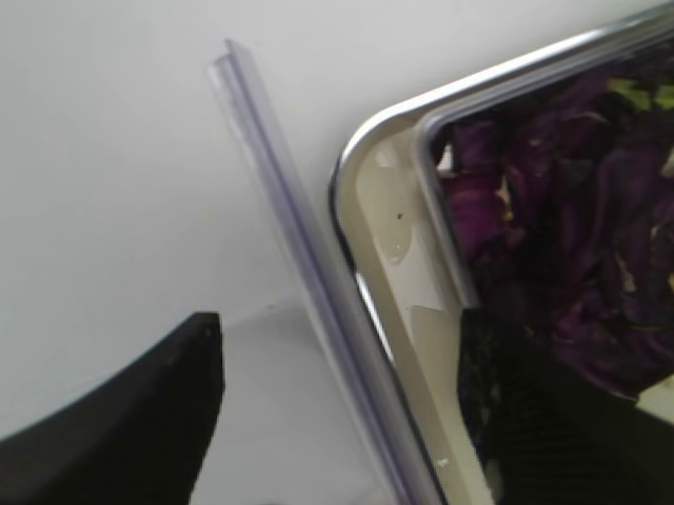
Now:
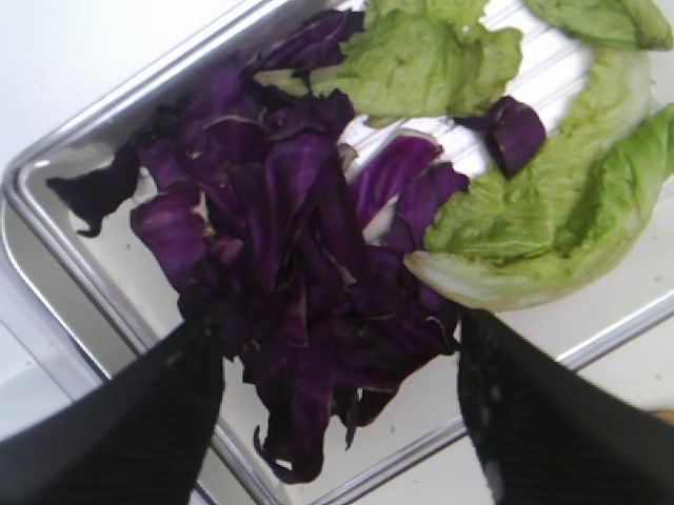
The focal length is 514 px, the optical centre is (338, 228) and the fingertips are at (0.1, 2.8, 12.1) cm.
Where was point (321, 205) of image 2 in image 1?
[640, 212]
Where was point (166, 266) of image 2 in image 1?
[461, 241]
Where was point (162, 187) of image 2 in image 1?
[466, 166]
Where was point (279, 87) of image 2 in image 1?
[624, 96]
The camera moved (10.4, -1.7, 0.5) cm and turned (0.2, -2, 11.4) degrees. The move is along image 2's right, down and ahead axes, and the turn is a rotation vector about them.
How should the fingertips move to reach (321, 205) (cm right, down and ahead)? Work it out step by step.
Same point in image 1: (640, 212)
Lens distortion: small
With the camera's turn undone = (640, 212) rotated by (-0.2, 2, -11.4) degrees = (655, 151)
Disparity in x = 655 - 321 = 334 px
Pixels from centre = 655 - 338 = 317 px
Depth = (focal length · move right - pixels from centre · move ahead) / disparity = (514 · 10.4 - 317 · 0.5) / 334 = (5345.6 - 158.5) / 334 = 5187.1 / 334 = 15.5 cm
Right of the camera = (x - centre x) · depth / focal length = (321 - 338) · 15.5 / 514 = -0.5 cm
Down from the camera = (y - centre y) · depth / focal length = (205 - 228) · 15.5 / 514 = -0.7 cm
From the fingertips = (right, down, depth) - fingertips = (-0.5, -0.7, 15.5) - (0.1, 2.8, 12.1) = (-0.6, -3.5, 3.4) cm
Is that point where the fingertips would close? no
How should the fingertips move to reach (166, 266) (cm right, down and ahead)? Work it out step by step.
Same point in image 1: (461, 241)
Lens distortion: small
With the camera's turn undone = (461, 241) rotated by (-0.2, 2, -11.4) degrees = (480, 216)
Disparity in x = 480 - 166 = 314 px
Pixels from centre = 480 - 338 = 142 px
Depth = (focal length · move right - pixels from centre · move ahead) / disparity = (514 · 10.4 - 142 · 0.5) / 314 = (5345.6 - 71) / 314 = 5274.6 / 314 = 16.8 cm
Right of the camera = (x - centre x) · depth / focal length = (166 - 338) · 16.8 / 514 = -5.6 cm
Down from the camera = (y - centre y) · depth / focal length = (266 - 228) · 16.8 / 514 = 1.2 cm
From the fingertips = (right, down, depth) - fingertips = (-5.6, 1.2, 16.8) - (0.1, 2.8, 12.1) = (-5.7, -1.6, 4.7) cm
Is that point where the fingertips would close? no
